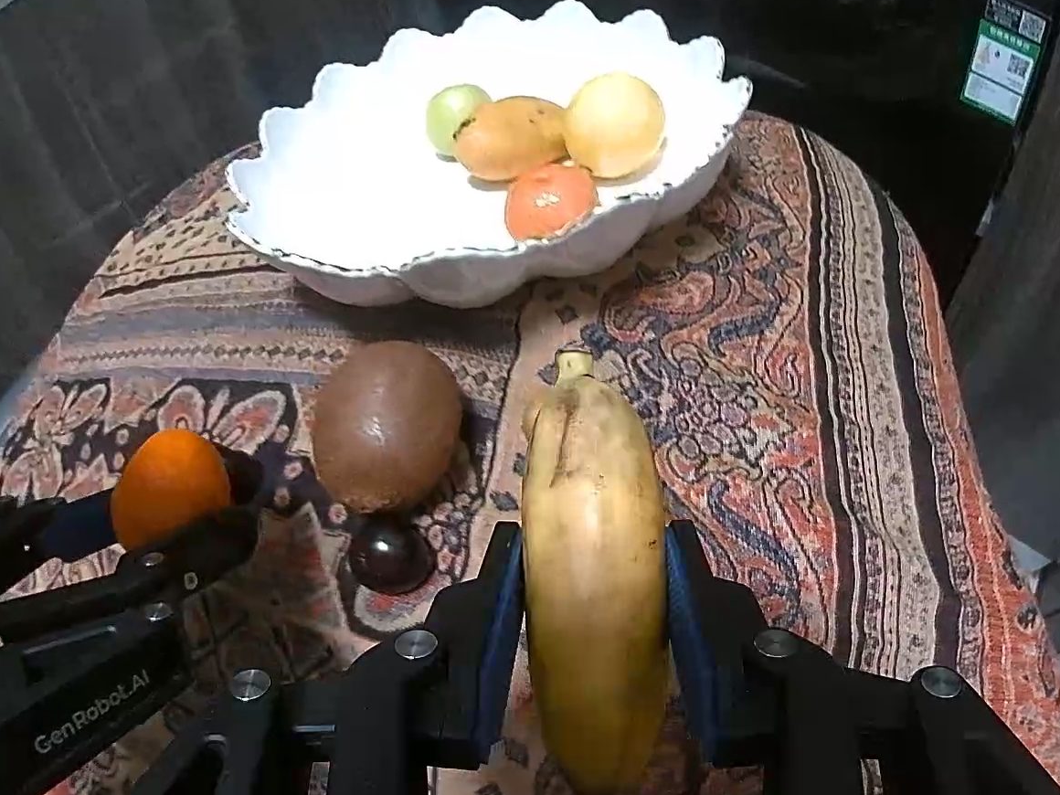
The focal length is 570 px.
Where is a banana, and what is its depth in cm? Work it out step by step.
Position in the image: (591, 487)
Edges: (524, 575), (665, 572)
Size in the image = sqrt((665 - 524)**2 + (575 - 572)**2) = 141 px
True size ~ 2.7 cm
Depth = focal length * true size / size in the image = 570 * 2.7 / 141 = 10.9 cm
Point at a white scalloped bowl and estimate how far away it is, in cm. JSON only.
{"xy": [347, 198], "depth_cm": 30.8}
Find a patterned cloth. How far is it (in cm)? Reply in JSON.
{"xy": [774, 331], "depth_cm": 24.0}
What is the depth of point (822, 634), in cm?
16.2
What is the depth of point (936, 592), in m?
0.160
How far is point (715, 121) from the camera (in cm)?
26.0
